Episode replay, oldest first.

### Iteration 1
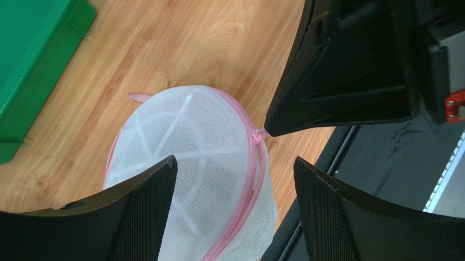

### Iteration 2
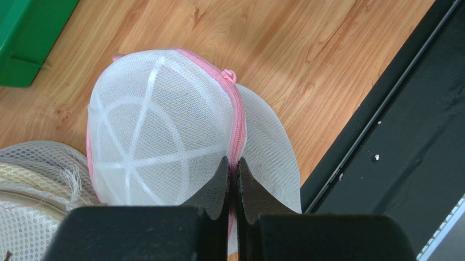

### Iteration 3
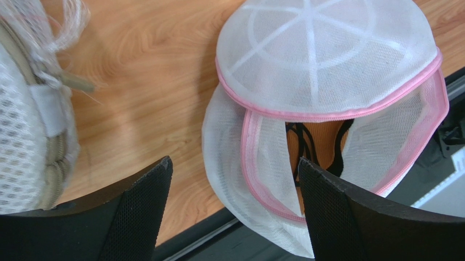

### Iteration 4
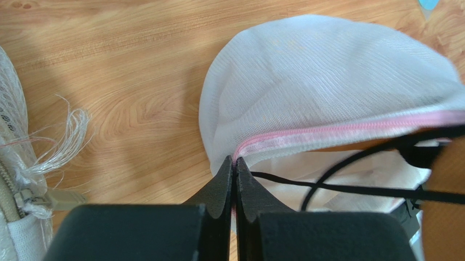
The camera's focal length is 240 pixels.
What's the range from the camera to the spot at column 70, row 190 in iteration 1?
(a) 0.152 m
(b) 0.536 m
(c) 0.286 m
(c) 0.286 m
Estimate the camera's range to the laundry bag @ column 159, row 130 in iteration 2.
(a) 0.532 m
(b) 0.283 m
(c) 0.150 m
(c) 0.150 m
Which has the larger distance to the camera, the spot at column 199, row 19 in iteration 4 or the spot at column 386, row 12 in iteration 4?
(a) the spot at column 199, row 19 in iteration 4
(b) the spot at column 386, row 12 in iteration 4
(b) the spot at column 386, row 12 in iteration 4
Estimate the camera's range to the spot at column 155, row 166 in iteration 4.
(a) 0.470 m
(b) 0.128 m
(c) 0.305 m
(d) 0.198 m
(d) 0.198 m
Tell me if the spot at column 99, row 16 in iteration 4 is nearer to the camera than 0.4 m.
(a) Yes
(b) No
(a) Yes
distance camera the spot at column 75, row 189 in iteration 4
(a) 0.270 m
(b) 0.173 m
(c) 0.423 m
(b) 0.173 m
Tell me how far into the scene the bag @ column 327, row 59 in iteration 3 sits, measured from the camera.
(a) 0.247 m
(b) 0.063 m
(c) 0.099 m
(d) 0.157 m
(d) 0.157 m
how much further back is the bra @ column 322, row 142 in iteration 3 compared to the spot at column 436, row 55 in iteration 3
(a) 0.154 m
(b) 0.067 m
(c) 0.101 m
(c) 0.101 m
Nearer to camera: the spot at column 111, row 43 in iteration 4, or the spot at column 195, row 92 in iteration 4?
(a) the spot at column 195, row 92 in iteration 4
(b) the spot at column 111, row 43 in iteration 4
(b) the spot at column 111, row 43 in iteration 4
